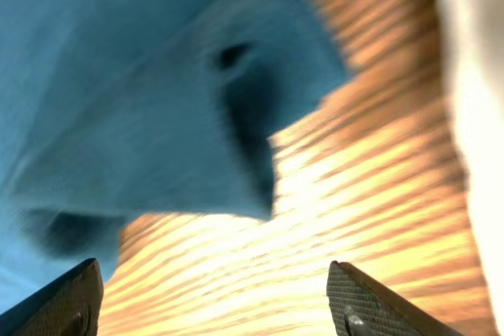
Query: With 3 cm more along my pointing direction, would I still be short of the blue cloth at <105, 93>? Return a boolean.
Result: True
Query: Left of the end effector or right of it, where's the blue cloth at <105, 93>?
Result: Left
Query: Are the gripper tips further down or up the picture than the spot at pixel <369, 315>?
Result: Up
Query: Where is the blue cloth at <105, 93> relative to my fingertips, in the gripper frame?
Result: Left 4.4 cm; up 4.4 cm; forward 4.7 cm
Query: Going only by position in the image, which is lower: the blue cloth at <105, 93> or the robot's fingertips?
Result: The robot's fingertips
